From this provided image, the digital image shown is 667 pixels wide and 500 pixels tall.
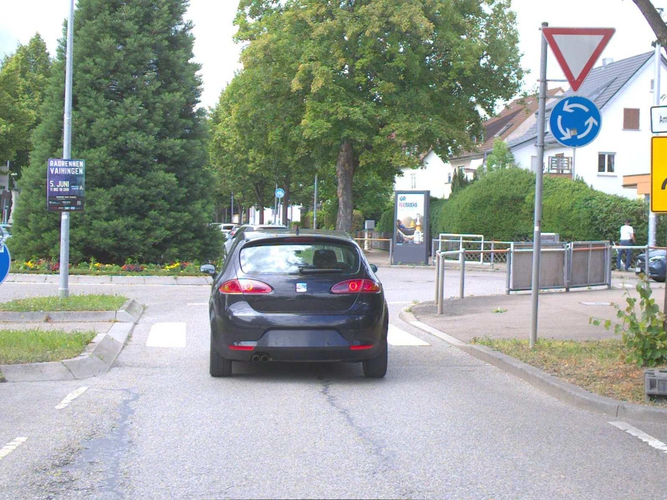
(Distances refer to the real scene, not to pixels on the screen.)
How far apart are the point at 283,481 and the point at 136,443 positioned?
182 centimetres

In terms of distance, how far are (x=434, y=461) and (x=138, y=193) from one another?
27.8m

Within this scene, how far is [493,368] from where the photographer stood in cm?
1486

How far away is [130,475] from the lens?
860 cm

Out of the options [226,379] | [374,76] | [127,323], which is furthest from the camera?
[374,76]

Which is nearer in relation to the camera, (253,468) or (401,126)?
(253,468)

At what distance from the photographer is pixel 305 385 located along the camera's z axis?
13.2m

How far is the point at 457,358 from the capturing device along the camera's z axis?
52.4ft

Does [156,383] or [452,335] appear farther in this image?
[452,335]

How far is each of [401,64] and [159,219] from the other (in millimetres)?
25615

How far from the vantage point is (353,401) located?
12.1 metres

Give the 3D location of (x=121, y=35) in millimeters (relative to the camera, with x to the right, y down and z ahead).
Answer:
(-5523, -5556, 37083)

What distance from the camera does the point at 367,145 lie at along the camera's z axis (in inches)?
2644

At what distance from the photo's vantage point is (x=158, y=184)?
120 feet

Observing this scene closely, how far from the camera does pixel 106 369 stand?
13.9 metres

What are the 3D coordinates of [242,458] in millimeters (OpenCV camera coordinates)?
(-582, 1327, 9161)

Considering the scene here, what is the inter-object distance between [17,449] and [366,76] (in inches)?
2016

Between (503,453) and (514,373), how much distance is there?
4.80 meters

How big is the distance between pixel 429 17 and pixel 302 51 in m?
5.55

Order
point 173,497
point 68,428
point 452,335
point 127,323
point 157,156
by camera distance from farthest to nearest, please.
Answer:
point 157,156, point 127,323, point 452,335, point 68,428, point 173,497

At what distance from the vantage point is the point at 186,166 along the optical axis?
37.4 metres

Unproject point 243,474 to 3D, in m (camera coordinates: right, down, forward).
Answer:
(-0.54, 1.34, 8.57)

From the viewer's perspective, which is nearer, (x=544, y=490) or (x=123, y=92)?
(x=544, y=490)
